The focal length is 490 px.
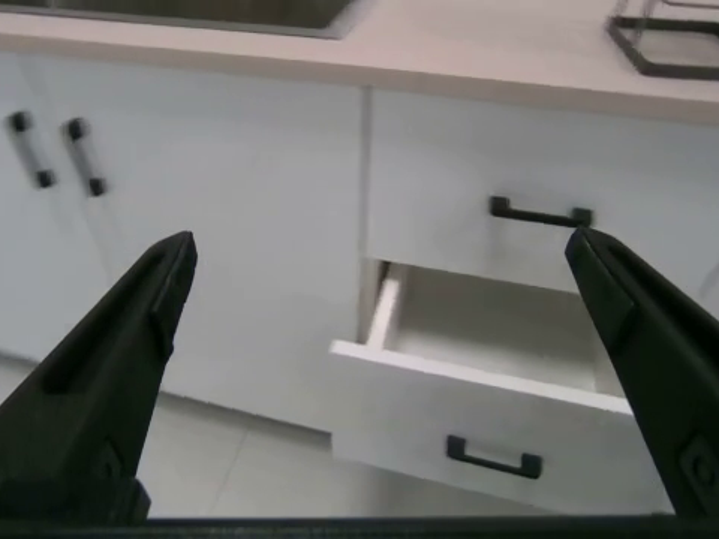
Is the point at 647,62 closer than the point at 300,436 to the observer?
Yes

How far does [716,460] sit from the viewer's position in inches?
3.10

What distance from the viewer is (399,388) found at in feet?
1.662

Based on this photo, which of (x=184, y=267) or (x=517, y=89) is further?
(x=517, y=89)

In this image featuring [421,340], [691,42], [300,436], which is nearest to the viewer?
[691,42]

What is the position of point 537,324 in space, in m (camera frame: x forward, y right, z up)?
(0.753, 0.271, -0.084)

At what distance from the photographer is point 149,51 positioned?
1.559 ft

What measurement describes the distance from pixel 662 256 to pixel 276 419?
0.737 meters

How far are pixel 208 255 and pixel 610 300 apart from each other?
60.3 centimetres

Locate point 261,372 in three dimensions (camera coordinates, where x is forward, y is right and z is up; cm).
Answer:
(80.0, -16.2, -17.0)

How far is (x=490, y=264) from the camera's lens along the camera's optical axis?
0.568 m

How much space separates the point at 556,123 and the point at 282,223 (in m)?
0.319

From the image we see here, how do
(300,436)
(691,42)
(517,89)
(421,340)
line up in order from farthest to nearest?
(300,436) > (421,340) > (691,42) > (517,89)

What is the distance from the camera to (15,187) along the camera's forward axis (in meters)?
0.653

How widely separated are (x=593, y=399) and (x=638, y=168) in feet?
0.727

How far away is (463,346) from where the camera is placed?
0.721 metres

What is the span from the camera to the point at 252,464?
3.011ft

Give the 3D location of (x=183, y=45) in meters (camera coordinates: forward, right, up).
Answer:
(0.479, -0.173, 0.220)

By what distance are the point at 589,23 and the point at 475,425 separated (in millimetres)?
471

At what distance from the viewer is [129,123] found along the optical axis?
0.548 metres

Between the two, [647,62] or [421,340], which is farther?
[421,340]

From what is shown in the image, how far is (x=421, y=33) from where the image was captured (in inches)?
20.54

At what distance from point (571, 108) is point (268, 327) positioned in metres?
0.488
